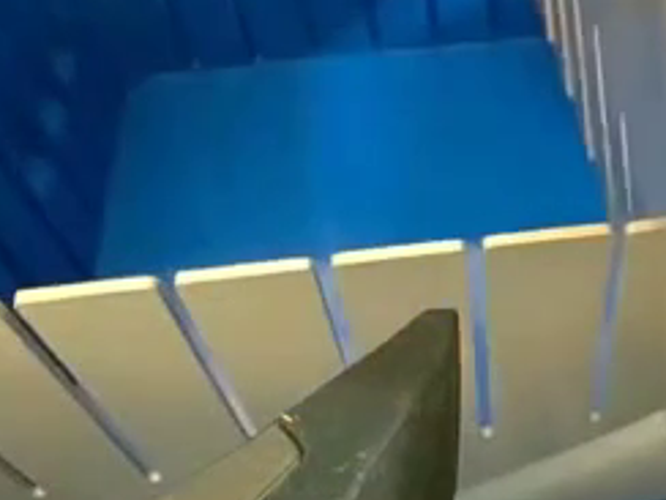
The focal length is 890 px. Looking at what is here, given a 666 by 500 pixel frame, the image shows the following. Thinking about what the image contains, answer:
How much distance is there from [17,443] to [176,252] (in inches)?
5.13

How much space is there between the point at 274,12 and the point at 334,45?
25 millimetres

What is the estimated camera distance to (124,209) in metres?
0.33

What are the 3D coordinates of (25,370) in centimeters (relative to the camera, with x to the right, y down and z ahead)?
(-5.0, 2.0, 16.6)

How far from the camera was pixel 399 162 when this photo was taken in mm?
320

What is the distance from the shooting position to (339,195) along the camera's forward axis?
317mm

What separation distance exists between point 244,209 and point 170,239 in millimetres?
26

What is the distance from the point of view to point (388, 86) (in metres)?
0.34

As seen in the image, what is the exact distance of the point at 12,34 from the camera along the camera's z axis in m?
0.28

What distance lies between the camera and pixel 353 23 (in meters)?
0.34

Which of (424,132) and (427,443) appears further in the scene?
(424,132)

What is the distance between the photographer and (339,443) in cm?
7.2

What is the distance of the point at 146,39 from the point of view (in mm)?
347

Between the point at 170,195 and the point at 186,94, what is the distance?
4.7 centimetres

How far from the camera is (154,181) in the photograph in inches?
13.06

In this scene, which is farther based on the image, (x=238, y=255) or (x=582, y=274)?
(x=238, y=255)

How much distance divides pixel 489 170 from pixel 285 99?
8.4cm

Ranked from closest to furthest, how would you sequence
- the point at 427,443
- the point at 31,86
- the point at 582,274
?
1. the point at 427,443
2. the point at 582,274
3. the point at 31,86

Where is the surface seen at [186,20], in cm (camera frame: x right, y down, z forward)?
(-5.3, -8.6, 34.7)

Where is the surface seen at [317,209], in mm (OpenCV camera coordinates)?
(-4, -14, 314)

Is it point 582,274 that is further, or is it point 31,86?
point 31,86

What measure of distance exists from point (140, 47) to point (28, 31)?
0.198 ft

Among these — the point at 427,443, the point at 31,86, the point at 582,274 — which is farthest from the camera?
the point at 31,86
